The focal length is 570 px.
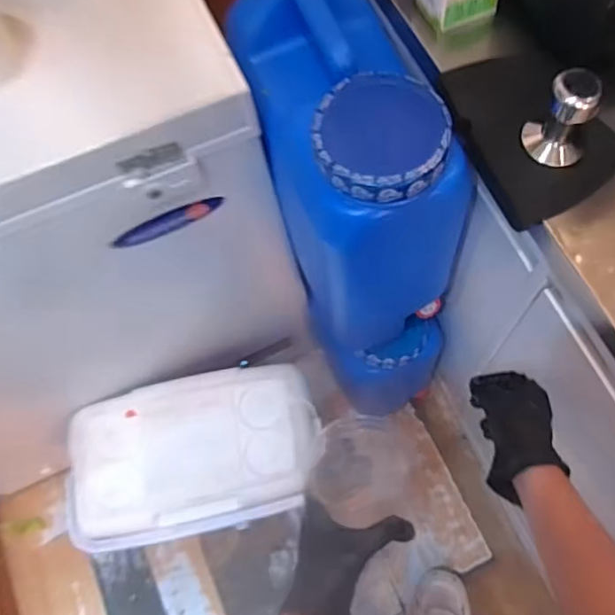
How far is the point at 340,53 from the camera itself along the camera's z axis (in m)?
0.510

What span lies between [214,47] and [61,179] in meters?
0.177

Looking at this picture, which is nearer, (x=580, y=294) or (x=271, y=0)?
(x=580, y=294)

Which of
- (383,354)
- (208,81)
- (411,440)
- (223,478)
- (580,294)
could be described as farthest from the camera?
(411,440)

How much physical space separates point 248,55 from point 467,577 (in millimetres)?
975

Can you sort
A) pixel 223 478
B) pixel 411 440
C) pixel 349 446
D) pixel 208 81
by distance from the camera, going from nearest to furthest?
pixel 208 81 → pixel 349 446 → pixel 223 478 → pixel 411 440

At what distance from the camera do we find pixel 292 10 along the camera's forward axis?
0.552m

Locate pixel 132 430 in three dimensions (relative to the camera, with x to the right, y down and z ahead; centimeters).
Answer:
(-26.4, 19.3, 93.5)

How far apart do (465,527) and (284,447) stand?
0.440 metres

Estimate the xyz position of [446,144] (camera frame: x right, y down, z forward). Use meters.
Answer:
(0.117, -0.134, 0.456)

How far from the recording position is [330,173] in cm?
46.8

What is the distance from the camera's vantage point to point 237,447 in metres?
0.911

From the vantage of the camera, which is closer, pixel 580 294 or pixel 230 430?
pixel 580 294

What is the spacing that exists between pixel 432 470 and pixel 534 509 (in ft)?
2.261

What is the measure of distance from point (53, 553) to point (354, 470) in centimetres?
85.0

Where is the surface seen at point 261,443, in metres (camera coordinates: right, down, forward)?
(-0.063, 0.214, 0.910)

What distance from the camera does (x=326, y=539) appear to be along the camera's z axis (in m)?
0.503

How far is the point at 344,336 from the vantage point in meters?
0.790

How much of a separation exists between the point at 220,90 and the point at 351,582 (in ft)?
1.453

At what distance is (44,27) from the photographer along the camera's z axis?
0.553 meters

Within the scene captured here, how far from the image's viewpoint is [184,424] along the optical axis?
92.7 centimetres

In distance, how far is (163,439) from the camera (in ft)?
3.038
